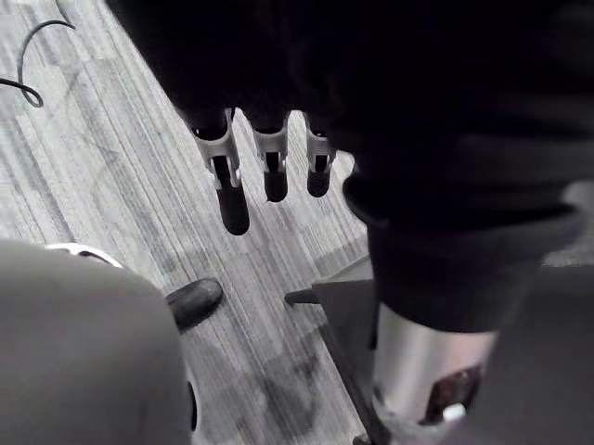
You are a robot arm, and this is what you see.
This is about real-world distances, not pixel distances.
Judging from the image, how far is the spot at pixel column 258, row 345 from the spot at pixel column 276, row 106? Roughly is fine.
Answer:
56 cm
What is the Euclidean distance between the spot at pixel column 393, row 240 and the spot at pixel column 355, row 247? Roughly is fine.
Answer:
62 cm
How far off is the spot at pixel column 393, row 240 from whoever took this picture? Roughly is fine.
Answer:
7 cm
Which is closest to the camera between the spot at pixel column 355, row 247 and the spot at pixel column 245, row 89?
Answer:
the spot at pixel column 245, row 89
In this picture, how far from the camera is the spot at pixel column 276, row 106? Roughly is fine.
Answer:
8 cm
